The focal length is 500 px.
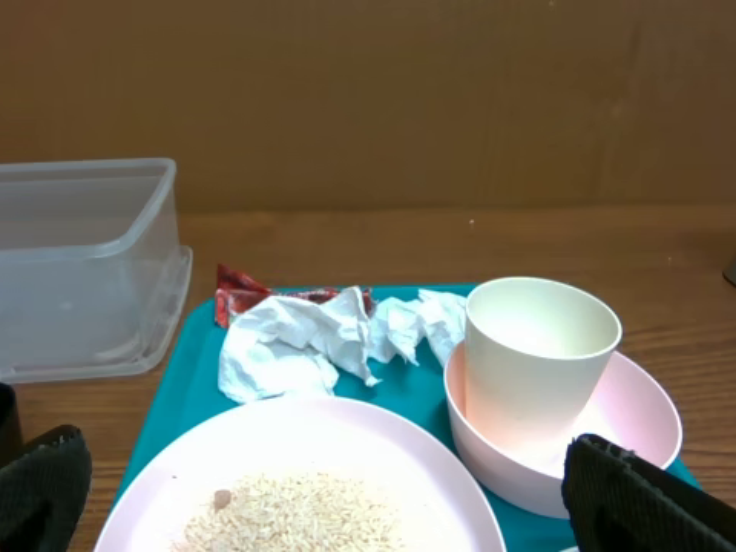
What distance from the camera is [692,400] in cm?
34.7

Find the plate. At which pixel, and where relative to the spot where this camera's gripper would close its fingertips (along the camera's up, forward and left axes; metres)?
(344, 445), offset (-0.064, 0.193, 0.006)

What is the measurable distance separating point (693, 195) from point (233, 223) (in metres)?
0.567

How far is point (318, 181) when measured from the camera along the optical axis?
0.596m

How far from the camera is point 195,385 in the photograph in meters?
0.337

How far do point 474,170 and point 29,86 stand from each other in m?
0.508

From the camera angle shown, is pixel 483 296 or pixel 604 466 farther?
pixel 483 296

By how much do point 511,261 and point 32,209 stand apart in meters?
0.458

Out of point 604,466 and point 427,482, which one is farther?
point 427,482

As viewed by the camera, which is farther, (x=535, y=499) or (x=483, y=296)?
(x=483, y=296)

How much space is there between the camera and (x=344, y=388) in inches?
13.25

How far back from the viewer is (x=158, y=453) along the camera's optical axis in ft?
0.918

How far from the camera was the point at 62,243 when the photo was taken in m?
0.453

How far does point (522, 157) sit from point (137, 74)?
44.3cm

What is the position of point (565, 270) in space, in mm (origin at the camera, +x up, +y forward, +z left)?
(5, 495, -189)

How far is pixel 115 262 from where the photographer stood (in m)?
0.301

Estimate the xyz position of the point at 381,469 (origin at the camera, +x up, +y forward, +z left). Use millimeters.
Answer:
(-107, 276, -7)

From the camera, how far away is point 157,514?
24.1cm
